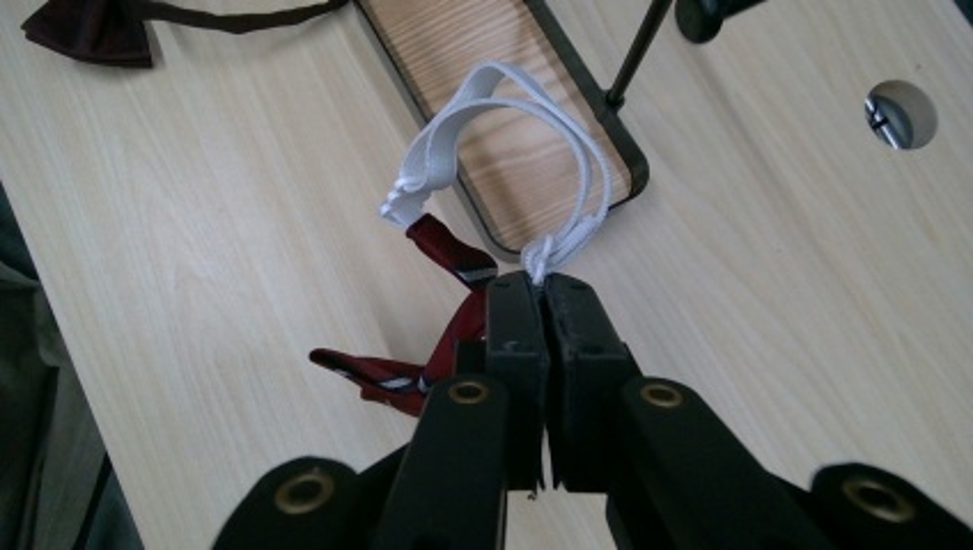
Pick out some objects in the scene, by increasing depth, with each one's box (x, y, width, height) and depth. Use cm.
- black metal stand: [216, 273, 757, 277]; 6.1 cm
- wooden tray: [358, 0, 291, 257]; 29.2 cm

